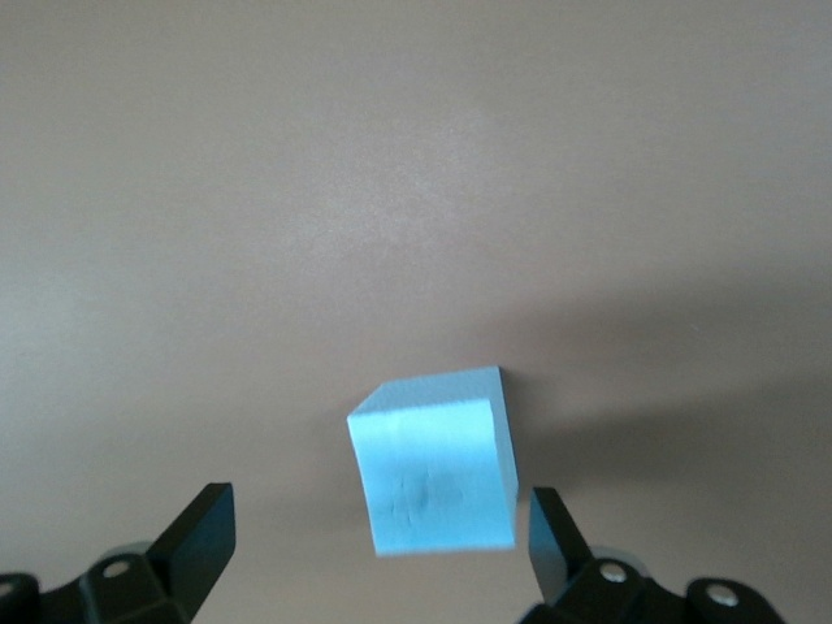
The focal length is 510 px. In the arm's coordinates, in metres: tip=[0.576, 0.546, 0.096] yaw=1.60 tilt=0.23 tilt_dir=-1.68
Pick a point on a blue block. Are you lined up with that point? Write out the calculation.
Blue block: at (432, 441)
Where the gripper would land: (404, 469)
Offset right in the image: about 0.010 m
Offset up in the image: about 0.011 m
Image right, in the arm's axes = (cos(yaw), sin(yaw)) = (cos(1.60), sin(1.60)) = (-0.029, 1.000)
Image up, in the arm's axes = (-sin(yaw), cos(yaw)) = (-1.000, -0.029)
Move = offset right * image right + offset up * image up = 0.010 * (-0.029, 1.000) + 0.011 * (-1.000, -0.029) = (-0.011, 0.010) m
New position = tip + move = (0.576, 0.546) + (-0.011, 0.010) = (0.565, 0.556) m
Distance to move = sqrt((-0.011)^2 + 0.010^2) = 0.015 m
Lined up (within 0.02 m)? 0.015 < 0.02, so yes
